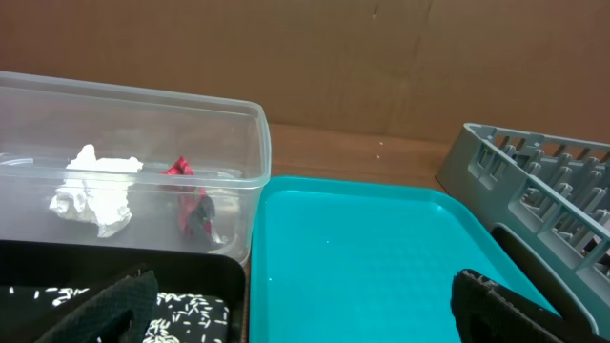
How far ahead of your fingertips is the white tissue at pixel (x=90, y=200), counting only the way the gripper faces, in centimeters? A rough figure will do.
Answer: ~13 centimeters
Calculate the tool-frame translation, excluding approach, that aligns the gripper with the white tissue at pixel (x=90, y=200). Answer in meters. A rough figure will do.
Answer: left 0.17 meters and down 0.05 meters
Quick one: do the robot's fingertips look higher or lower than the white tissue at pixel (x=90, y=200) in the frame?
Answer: lower
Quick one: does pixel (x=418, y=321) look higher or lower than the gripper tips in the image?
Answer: lower
